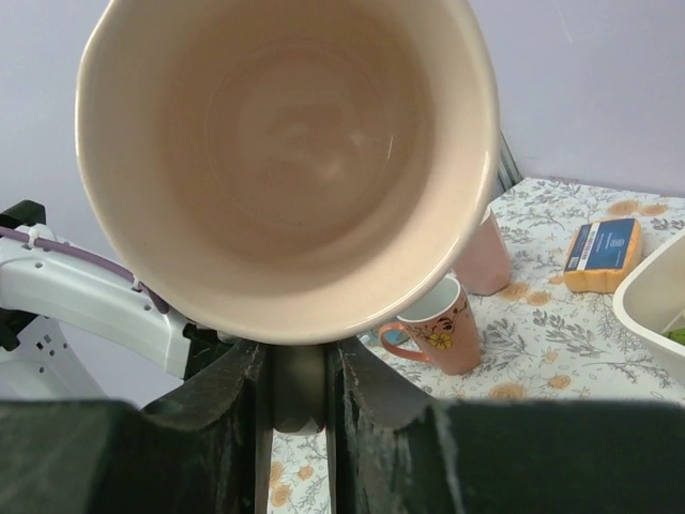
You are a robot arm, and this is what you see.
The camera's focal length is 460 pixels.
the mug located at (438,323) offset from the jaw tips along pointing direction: 0.191 metres.
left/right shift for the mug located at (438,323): Right: 0.150 metres.
